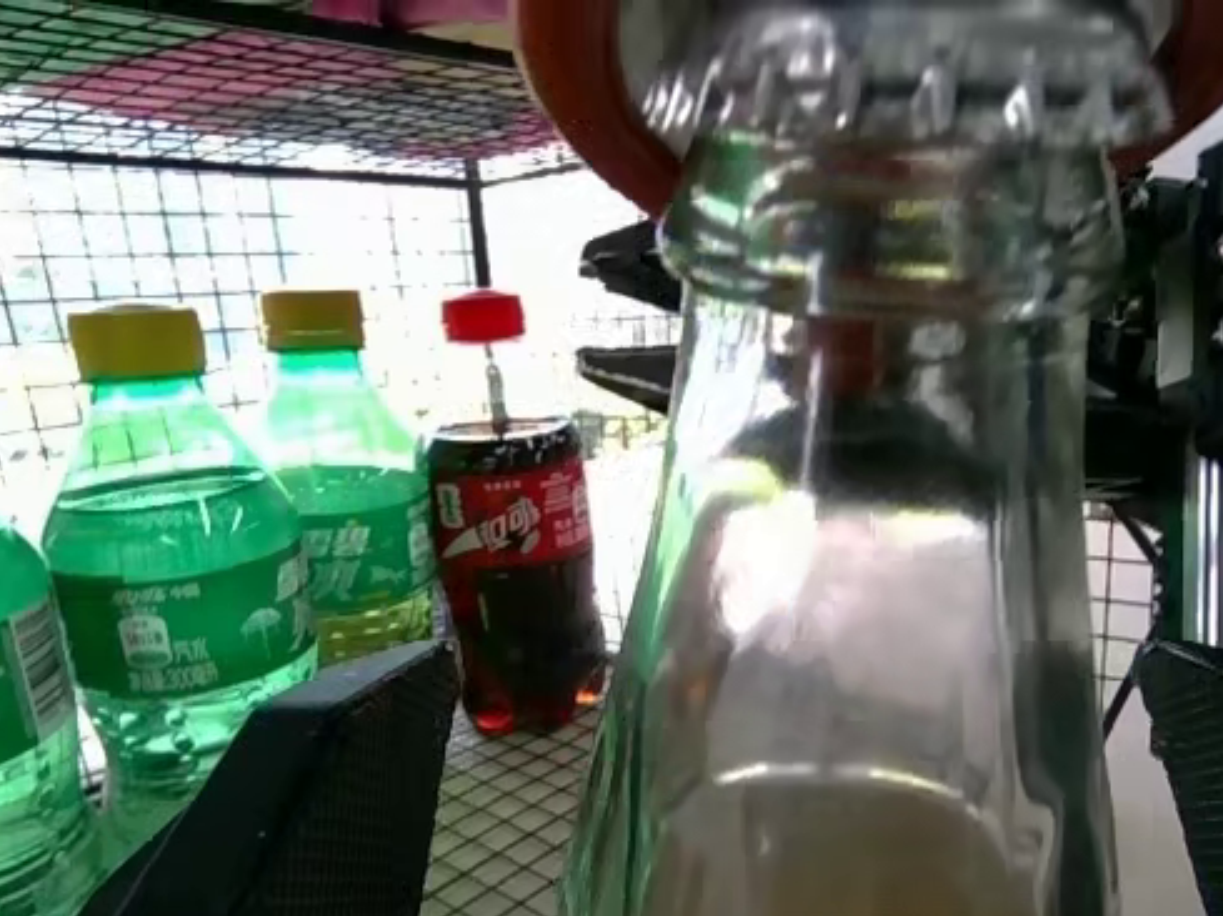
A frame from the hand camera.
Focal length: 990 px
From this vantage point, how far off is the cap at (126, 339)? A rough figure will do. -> about 0.23 m
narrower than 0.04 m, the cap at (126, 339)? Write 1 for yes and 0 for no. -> 1
